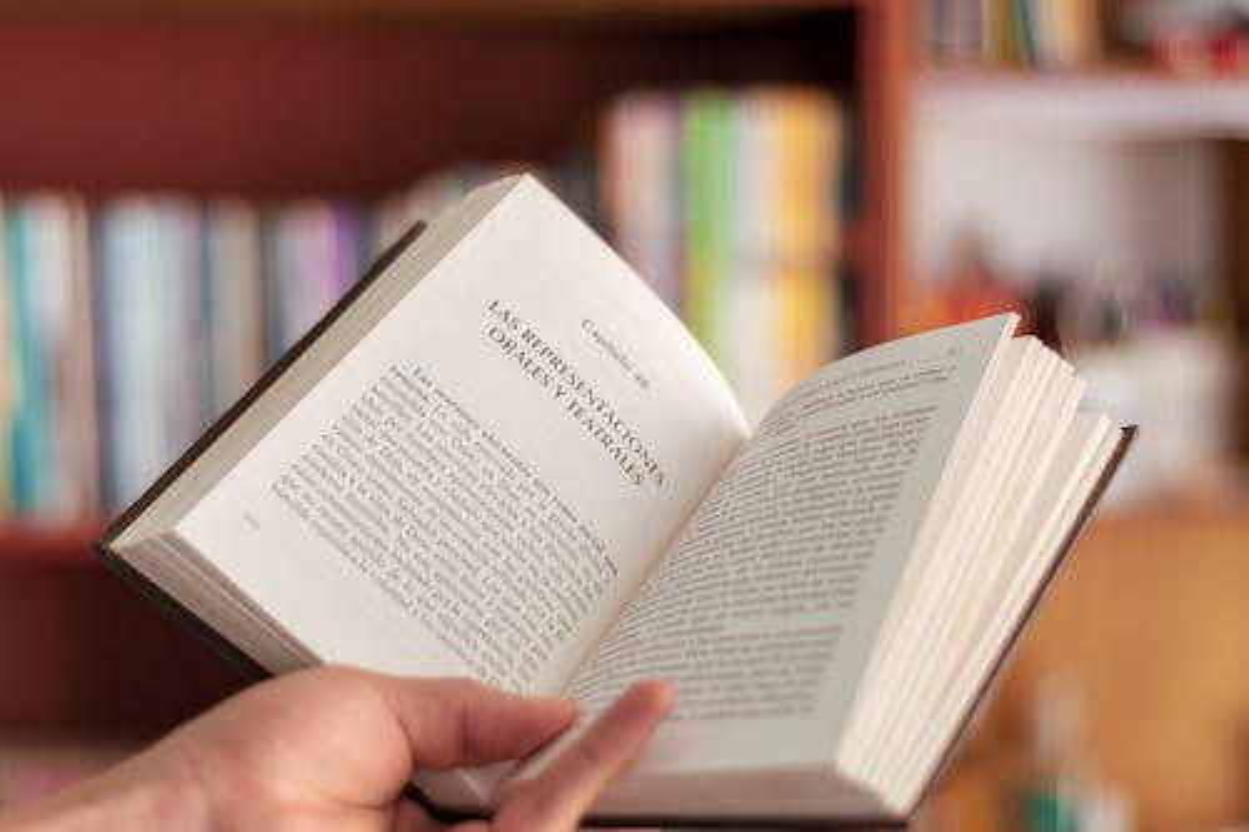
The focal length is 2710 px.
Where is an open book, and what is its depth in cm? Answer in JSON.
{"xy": [630, 515], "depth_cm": 75.3}
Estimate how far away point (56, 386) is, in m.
1.121
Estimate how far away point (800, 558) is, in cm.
68.7
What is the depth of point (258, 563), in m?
0.702
